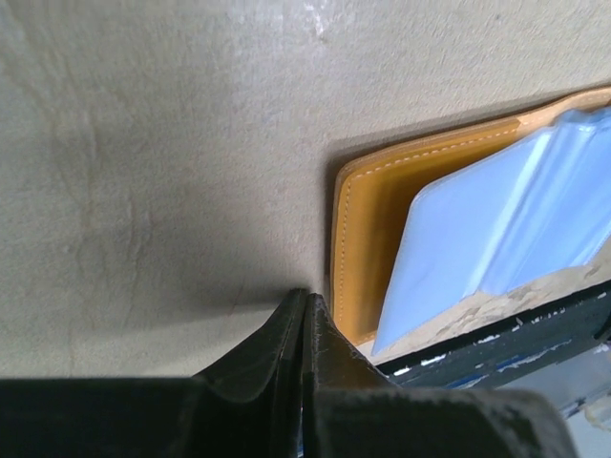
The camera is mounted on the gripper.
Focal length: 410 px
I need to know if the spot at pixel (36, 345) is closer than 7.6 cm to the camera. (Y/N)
N.
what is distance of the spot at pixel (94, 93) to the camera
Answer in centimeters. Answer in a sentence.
Relative to the camera, the spot at pixel (94, 93) sits at a depth of 7.7 cm.
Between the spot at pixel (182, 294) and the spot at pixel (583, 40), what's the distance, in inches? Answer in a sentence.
The direct distance between the spot at pixel (182, 294) and the spot at pixel (583, 40) works out to 5.4 in.
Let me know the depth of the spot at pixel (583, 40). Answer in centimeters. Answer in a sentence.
The distance from the camera to the spot at pixel (583, 40) is 11.2 cm.
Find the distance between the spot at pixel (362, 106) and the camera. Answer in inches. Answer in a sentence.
The spot at pixel (362, 106) has a depth from the camera of 4.0 in.
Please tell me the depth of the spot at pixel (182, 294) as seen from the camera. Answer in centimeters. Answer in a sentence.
From the lens, the spot at pixel (182, 294) is about 12.5 cm away.
